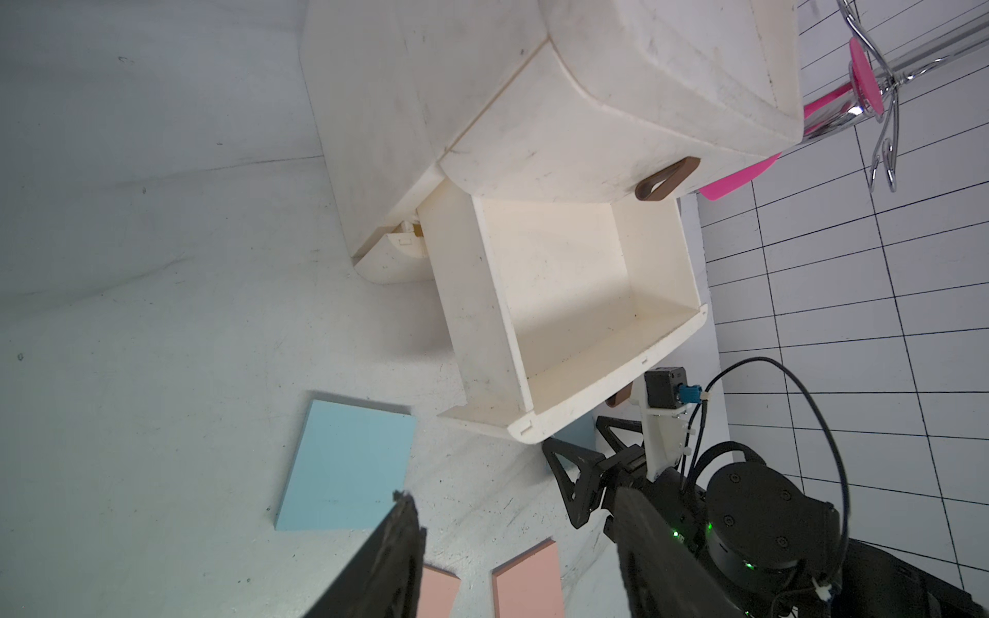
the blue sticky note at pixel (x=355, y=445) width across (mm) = 78
